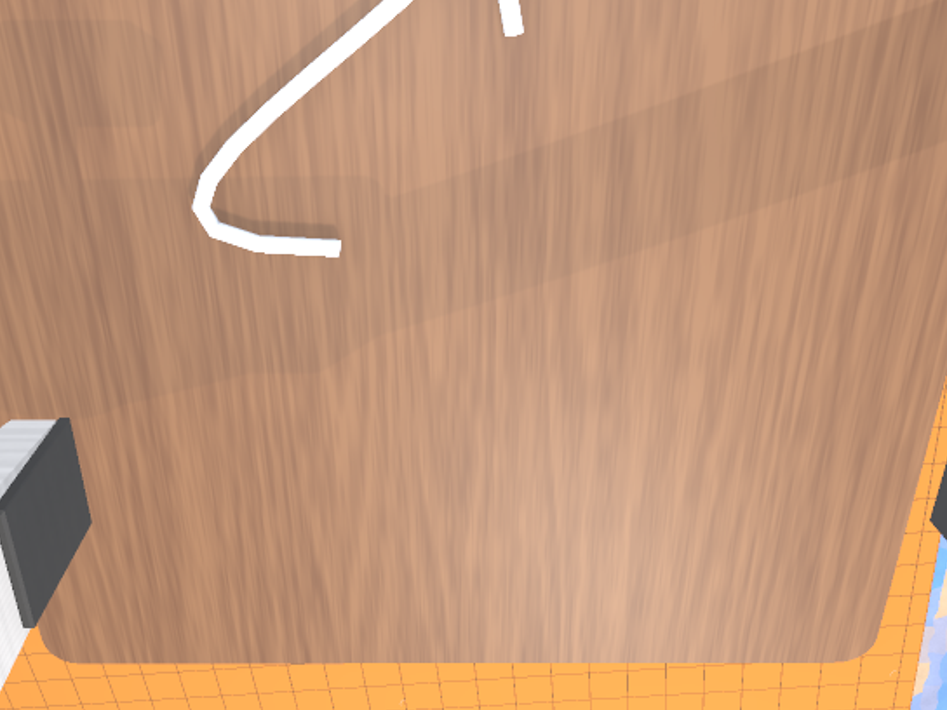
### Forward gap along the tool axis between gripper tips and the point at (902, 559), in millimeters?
218

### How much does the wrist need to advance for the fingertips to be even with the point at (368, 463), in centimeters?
21.8

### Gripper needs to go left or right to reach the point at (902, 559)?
right

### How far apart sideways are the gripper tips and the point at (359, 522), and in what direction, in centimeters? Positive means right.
-3.7

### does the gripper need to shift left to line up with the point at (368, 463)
Yep.

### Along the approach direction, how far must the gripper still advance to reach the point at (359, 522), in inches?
8.6

